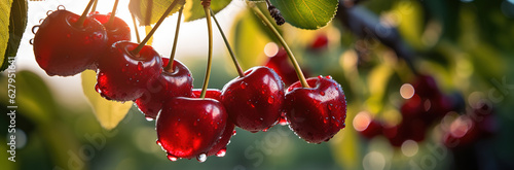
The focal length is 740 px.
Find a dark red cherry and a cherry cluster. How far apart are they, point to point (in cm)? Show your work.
Dark red cherry: at (68, 43), depth ~ 23.2 cm
Cherry cluster: at (178, 93), depth ~ 24.9 cm
Offset across the image ~ 3.6 cm
Depth offset = 24.9 - 23.2 = 1.7 cm
Straight-line distance = sqrt(offset across the image**2 + depth offset**2) = sqrt(3.6**2 + 1.7**2) = 4.0 cm
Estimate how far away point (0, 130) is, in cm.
38.1
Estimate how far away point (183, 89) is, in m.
0.250
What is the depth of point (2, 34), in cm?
23.4
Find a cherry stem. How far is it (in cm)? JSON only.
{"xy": [283, 44], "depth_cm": 26.4}
